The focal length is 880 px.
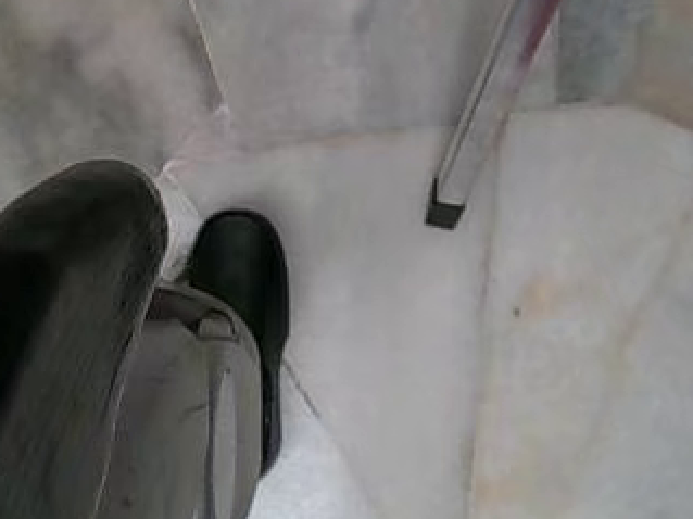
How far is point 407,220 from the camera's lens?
0.635 metres

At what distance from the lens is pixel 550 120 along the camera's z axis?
0.622 meters

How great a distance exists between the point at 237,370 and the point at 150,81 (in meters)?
0.299

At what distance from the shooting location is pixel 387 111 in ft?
2.033

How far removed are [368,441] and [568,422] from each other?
14.7 centimetres

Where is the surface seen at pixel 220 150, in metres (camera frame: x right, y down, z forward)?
(-0.091, -0.079, 0.625)

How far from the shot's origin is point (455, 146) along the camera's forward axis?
0.608 m

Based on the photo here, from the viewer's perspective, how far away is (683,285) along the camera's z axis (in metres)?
0.648

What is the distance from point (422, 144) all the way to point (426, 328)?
0.135 meters

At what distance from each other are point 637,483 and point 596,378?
86mm

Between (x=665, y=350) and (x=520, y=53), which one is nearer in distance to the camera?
(x=520, y=53)

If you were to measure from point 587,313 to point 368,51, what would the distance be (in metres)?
0.248

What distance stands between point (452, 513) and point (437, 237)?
0.682ft

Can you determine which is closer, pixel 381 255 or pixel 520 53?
pixel 520 53

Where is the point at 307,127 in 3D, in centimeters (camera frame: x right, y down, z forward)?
(-2.8, -9.6, 62.2)

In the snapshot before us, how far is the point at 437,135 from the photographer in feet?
2.046

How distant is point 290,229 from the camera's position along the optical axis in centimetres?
63.6

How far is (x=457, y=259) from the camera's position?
641 millimetres

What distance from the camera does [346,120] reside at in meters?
0.621

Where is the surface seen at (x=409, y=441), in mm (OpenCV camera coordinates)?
(46, 132, 667)
